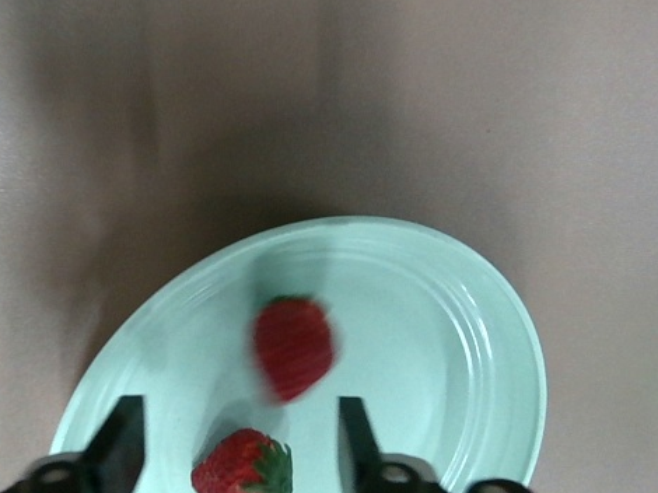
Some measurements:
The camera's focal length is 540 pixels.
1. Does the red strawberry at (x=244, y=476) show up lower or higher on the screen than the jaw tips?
lower
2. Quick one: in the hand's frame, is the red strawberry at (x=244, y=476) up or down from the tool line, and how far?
down 1.2 in
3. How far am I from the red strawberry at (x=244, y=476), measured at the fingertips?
1.5 in
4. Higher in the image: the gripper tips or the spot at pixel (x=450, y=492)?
the gripper tips
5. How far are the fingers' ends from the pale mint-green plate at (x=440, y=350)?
4.0 in
